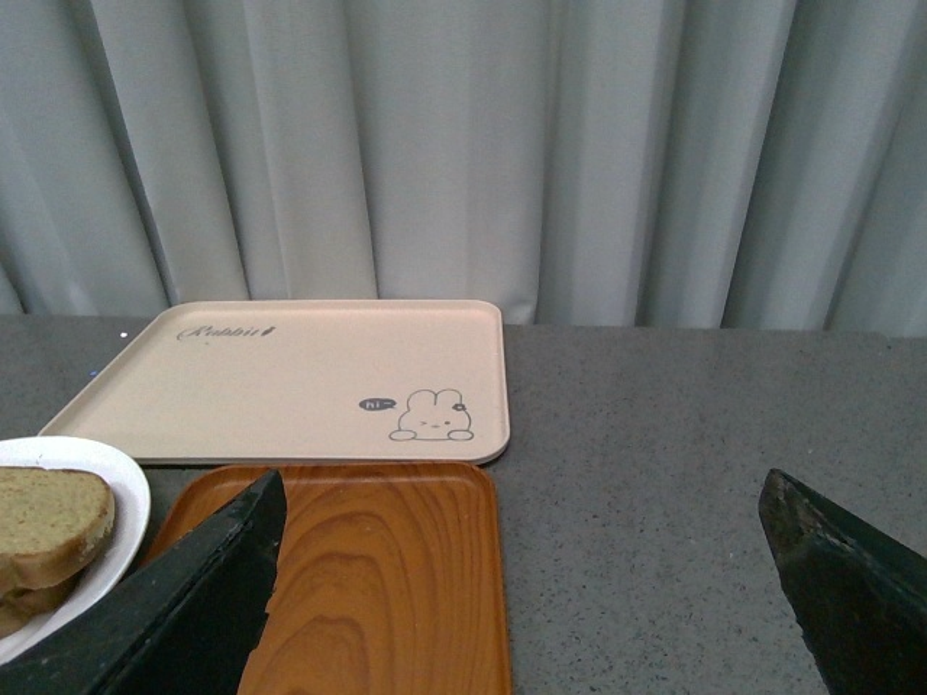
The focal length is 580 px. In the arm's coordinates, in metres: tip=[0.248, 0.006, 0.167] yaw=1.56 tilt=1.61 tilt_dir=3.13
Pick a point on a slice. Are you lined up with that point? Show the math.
Slice: at (55, 513)
Going straight down, the gripper lands: below the image
Gap right in the image ~ -0.262 m
Gap up in the image ~ 0.181 m
Image right, in the arm's axes = (cos(yaw), sin(yaw)) = (cos(1.56), sin(1.56)) = (0.011, 1.000)
Image up, in the arm's axes = (-sin(yaw), cos(yaw)) = (-1.000, 0.011)
Move = gap right * image right + gap up * image up = -0.262 * (0.011, 1.000) + 0.181 * (-1.000, 0.011) = (-0.184, -0.260) m
New position = tip + move = (0.248, 0.006) + (-0.184, -0.260) = (0.064, -0.254) m
Distance to move = sqrt((-0.184)**2 + (-0.260)**2) = 0.319 m
Lined up (within 0.02 m)? 0.319 >= 0.02, so no
